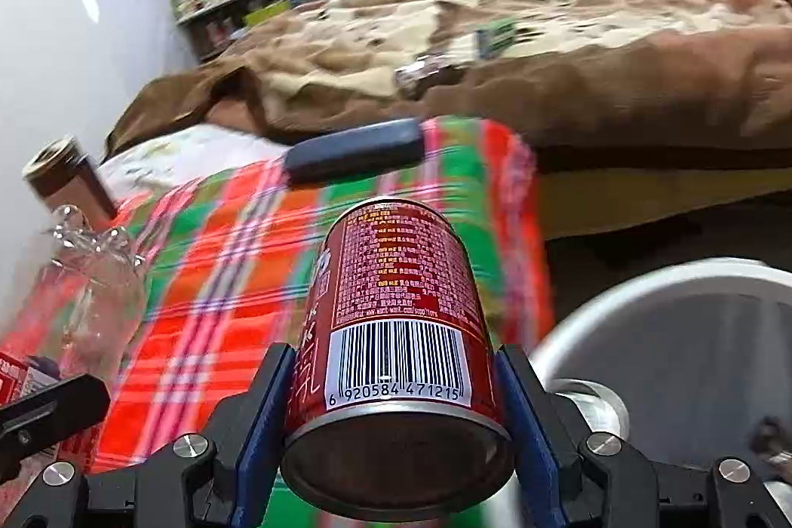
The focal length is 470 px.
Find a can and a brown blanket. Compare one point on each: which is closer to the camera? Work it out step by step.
Can: at (394, 430), depth ≈ 8.8 cm
Brown blanket: at (663, 52), depth ≈ 57.1 cm
Compare the depths: 8.8 < 57.1
Closer to the camera: can
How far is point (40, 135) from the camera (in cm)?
127.8
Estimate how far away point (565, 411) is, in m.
0.087
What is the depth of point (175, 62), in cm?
215.6
